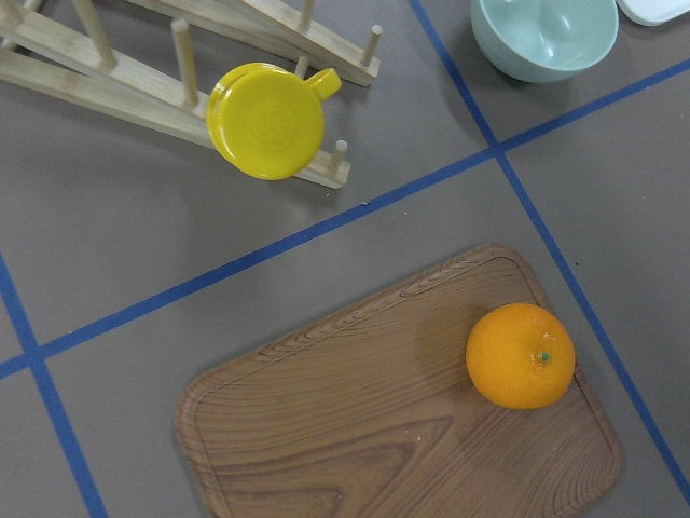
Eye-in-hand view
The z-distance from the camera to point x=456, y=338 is 39.0 cm.
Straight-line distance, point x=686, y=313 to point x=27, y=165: 56.1 cm.
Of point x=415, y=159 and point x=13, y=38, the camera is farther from point x=415, y=159.
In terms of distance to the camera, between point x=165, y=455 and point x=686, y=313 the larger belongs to point x=686, y=313.
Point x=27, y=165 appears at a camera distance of 36.8 cm.
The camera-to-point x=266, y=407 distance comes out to 35.0 cm.
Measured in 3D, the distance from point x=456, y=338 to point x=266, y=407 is 15.3 cm.
